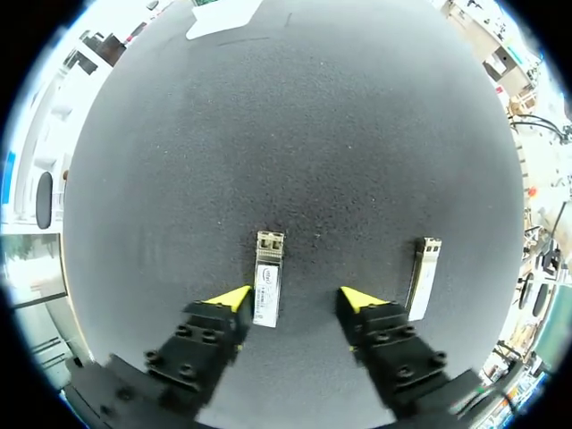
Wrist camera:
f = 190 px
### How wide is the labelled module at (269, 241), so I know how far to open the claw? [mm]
14 millimeters.

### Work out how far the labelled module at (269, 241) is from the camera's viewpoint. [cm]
9.5 centimeters.

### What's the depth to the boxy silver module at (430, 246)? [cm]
9.2 centimeters.

